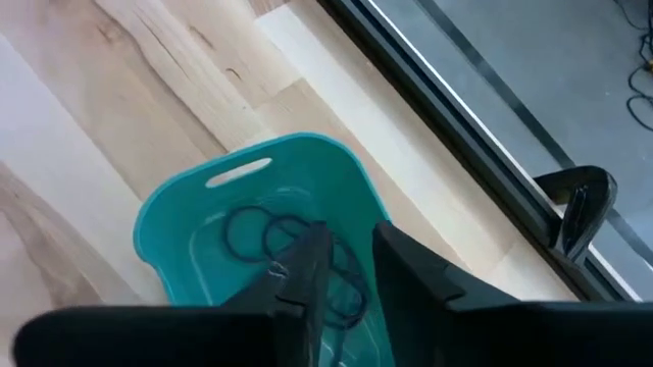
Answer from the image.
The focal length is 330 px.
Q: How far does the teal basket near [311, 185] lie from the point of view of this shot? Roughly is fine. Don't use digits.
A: eight inches
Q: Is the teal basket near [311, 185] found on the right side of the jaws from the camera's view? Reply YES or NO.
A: NO
